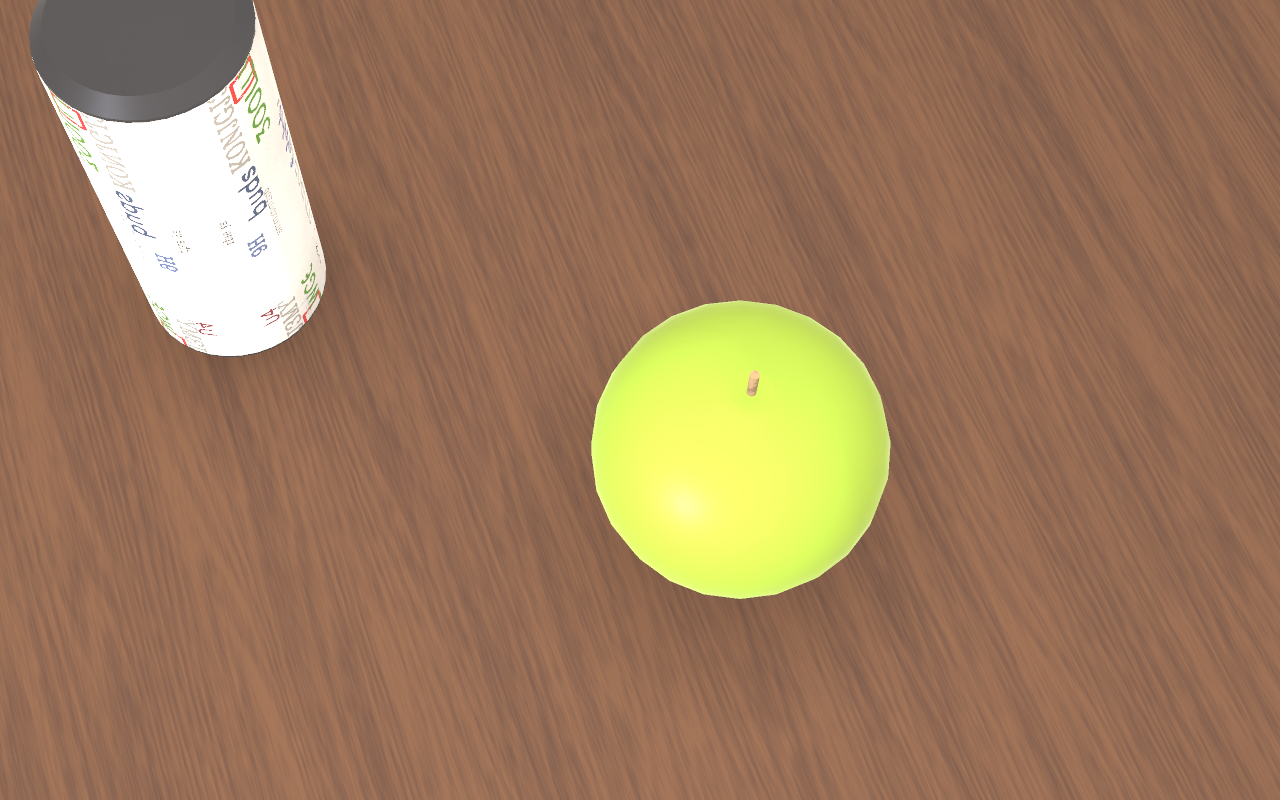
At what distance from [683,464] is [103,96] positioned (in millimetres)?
164

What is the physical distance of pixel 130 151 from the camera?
1.392 feet

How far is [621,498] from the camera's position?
46.2 centimetres

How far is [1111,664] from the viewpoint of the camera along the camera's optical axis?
1.637 feet

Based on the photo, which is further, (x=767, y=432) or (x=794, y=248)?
(x=794, y=248)

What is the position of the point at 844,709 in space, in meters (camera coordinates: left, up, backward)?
(-0.056, -0.085, -0.492)

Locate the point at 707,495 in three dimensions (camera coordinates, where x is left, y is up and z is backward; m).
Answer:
(-0.017, -0.024, -0.446)

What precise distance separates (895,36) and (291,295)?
217 millimetres

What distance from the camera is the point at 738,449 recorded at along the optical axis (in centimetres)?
44.5

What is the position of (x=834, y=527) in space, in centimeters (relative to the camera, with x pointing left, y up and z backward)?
(-5.0, -3.3, -45.6)

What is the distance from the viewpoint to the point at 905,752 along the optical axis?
1.599 feet

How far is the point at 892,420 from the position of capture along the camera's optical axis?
0.53 m

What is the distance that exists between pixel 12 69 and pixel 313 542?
19.3cm

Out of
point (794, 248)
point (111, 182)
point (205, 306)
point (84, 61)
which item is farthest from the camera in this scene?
point (794, 248)

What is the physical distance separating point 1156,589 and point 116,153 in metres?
0.31

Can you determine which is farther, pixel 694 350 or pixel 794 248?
pixel 794 248

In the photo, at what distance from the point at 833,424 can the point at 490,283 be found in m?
0.14

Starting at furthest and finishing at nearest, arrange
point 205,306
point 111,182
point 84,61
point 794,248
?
point 794,248 → point 205,306 → point 111,182 → point 84,61

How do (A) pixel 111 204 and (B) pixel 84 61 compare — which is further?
(A) pixel 111 204

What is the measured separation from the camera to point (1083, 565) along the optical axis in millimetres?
511

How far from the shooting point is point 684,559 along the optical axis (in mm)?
459

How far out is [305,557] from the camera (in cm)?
50.6

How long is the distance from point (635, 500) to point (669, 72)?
178 mm
